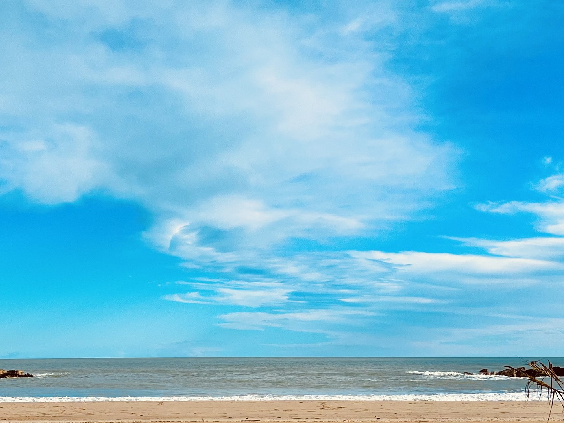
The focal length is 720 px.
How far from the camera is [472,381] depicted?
45.7 meters

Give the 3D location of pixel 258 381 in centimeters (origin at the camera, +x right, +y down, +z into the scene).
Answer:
(-154, 1070, 4456)

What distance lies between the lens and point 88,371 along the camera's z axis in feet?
217

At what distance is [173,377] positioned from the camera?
1910 inches

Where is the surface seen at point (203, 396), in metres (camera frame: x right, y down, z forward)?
(-3.44, 8.08, 30.70)

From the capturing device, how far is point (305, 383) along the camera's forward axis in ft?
135

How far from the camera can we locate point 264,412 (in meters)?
23.1

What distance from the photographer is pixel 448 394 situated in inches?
1251

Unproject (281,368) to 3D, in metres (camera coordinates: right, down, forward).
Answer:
(-0.21, 14.84, 66.89)

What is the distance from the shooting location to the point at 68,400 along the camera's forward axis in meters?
26.3

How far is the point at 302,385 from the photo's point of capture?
39.1m

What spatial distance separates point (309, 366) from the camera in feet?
256
